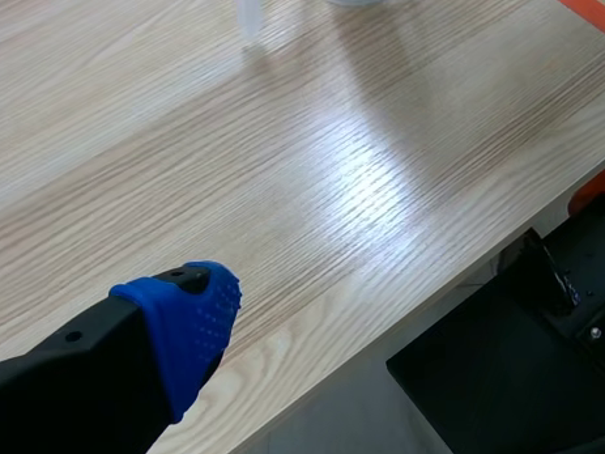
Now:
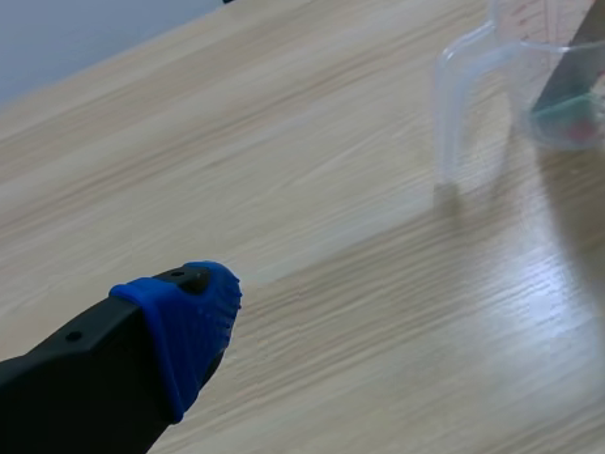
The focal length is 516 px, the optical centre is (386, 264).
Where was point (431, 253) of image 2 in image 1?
[249, 108]
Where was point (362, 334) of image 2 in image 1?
[196, 188]
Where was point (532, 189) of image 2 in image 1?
[332, 42]
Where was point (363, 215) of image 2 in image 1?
[175, 83]
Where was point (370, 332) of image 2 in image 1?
[204, 185]
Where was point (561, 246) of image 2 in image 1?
[363, 87]
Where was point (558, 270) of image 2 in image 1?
[364, 106]
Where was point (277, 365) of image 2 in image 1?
[116, 231]
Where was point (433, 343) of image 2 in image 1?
[264, 183]
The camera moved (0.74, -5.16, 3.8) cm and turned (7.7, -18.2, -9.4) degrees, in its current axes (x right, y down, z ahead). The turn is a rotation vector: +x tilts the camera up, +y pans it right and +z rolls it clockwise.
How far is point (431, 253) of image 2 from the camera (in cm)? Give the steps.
In image 1: (249, 108)
Lens distortion: small
Without the rotation = (249, 108) rotated by (-7.7, 18.2, 9.4) degrees = (437, 178)
Disparity in y = 178 - 253 = -75 px
Pixels from centre = 178 - 264 = -86 px
Depth = (focal length × move down - pixels from centre × move ahead) / disparity = (516 × (-5.16) - (-86) × 3.8) / (-75) = (-2662.56 - (-326.8)) / (-75) = -2335.76 / (-75) = 31.1 cm
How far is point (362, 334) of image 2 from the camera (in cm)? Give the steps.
In image 1: (196, 188)
Lens distortion: small
Without the rotation = (196, 188) rotated by (-7.7, 18.2, 9.4) degrees = (377, 246)
Disparity in y = 246 - 334 = -88 px
Pixels from centre = 246 - 264 = -18 px
Depth = (focal length × move down - pixels from centre × move ahead) / disparity = (516 × (-5.16) - (-18) × 3.8) / (-88) = (-2662.56 - (-68.4)) / (-88) = -2594.16 / (-88) = 29.5 cm
